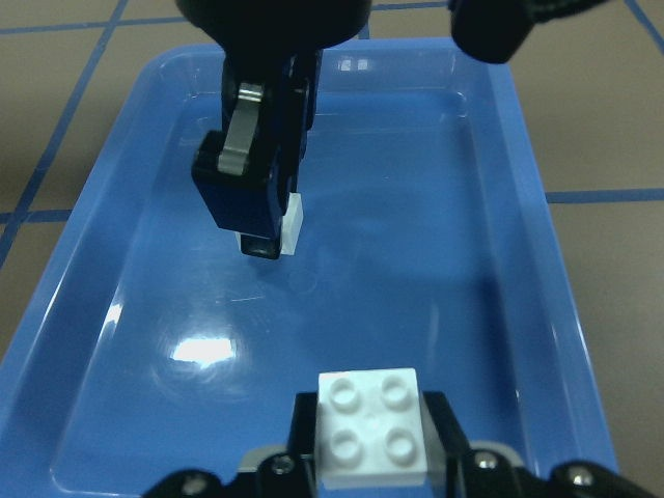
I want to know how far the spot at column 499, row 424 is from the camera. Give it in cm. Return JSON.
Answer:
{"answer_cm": 22.3}
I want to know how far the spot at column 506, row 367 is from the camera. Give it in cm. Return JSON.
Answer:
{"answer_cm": 23.8}
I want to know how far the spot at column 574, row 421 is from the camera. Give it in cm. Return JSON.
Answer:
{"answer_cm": 19.2}
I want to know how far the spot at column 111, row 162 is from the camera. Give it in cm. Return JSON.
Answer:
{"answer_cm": 29.9}
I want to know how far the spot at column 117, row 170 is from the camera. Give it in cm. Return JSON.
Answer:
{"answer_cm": 29.9}
